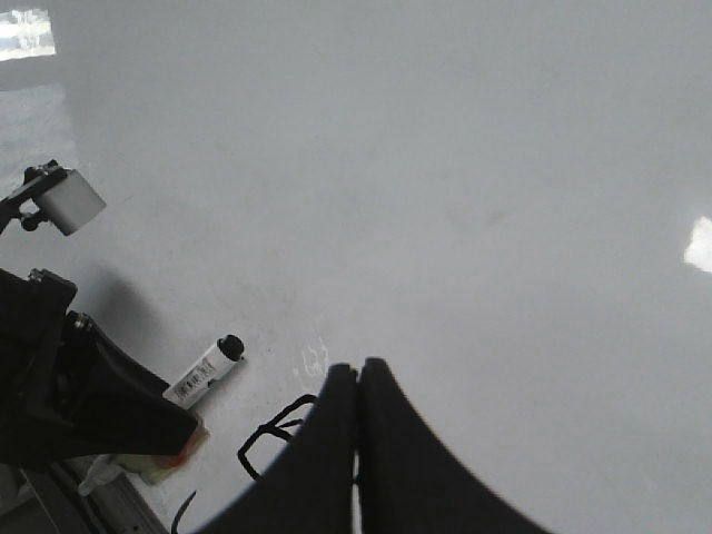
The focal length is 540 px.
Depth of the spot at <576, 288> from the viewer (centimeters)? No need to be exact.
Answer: ~25 cm.
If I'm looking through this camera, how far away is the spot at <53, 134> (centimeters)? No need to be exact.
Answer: ~48 cm.
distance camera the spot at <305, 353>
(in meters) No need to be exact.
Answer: ~0.30 m.
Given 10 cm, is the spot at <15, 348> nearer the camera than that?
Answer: No.
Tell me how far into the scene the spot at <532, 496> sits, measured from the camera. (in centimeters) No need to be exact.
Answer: ~23 cm.
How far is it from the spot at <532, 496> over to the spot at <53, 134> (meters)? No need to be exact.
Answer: ~0.47 m.
